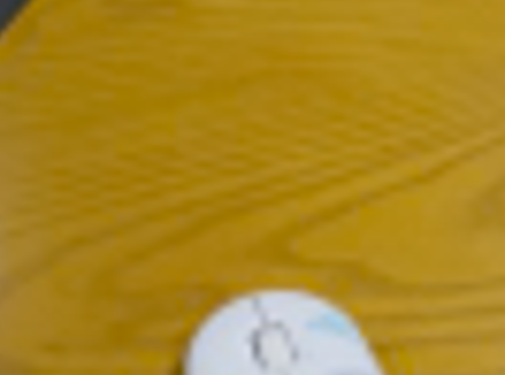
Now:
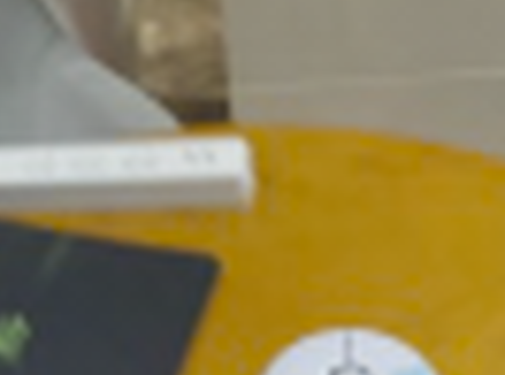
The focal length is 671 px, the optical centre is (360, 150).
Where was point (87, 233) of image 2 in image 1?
out of view
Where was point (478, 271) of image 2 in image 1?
out of view
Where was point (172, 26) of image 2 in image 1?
out of view
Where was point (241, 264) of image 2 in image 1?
out of view
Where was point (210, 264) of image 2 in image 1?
out of view
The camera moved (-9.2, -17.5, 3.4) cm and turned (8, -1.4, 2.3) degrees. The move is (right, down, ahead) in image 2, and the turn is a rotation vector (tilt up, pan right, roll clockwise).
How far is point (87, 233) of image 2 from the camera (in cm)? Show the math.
Match in image 1: out of view, so can't triangulate
Depth ~ 46.9 cm
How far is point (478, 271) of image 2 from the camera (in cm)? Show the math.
Match in image 1: out of view, so can't triangulate
Depth ~ 44.6 cm
